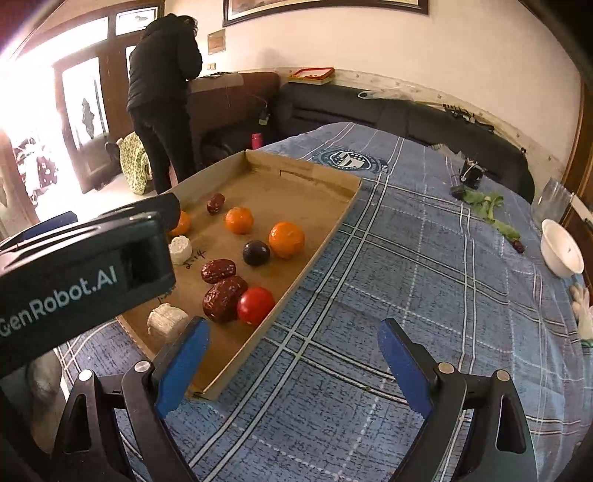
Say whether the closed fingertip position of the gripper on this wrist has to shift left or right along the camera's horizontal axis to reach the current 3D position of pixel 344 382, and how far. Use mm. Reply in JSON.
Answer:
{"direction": "right", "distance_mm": 37}

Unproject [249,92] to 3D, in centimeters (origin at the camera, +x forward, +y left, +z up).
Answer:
(135.1, 32.1, 120.5)

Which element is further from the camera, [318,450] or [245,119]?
[245,119]

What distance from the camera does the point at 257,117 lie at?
4.889 ft

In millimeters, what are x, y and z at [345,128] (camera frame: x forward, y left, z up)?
(587, -157, 378)

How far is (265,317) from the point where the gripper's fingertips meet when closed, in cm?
2.7

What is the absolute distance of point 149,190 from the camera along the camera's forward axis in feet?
5.956

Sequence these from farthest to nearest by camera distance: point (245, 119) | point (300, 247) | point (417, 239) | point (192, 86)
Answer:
point (245, 119), point (192, 86), point (417, 239), point (300, 247)

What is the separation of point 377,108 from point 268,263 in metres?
1.367

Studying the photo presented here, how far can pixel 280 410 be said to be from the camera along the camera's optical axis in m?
0.133

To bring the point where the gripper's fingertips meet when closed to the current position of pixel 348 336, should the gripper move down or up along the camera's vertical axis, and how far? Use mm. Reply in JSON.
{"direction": "down", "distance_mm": 31}

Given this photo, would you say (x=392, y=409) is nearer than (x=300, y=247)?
Yes

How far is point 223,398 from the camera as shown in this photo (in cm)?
13.6

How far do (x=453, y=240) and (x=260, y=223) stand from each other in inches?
10.35

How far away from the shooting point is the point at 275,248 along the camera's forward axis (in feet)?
0.713

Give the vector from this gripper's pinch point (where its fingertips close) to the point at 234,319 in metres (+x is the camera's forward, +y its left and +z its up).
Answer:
(0.050, 0.049, -0.016)

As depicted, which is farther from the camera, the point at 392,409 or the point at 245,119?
the point at 245,119

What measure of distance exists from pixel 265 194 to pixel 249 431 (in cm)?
28.3

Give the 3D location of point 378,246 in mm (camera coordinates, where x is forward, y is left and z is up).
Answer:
(255, -101, 12)

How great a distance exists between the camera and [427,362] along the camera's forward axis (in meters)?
0.069

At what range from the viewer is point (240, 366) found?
0.507 feet

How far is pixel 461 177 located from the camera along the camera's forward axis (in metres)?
0.413

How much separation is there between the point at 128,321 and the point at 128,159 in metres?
2.293

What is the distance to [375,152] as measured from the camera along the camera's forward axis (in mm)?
476

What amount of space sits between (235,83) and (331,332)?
1718 millimetres

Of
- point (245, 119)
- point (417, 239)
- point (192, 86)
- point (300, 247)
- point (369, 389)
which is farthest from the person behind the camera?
point (245, 119)

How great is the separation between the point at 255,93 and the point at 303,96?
0.376m
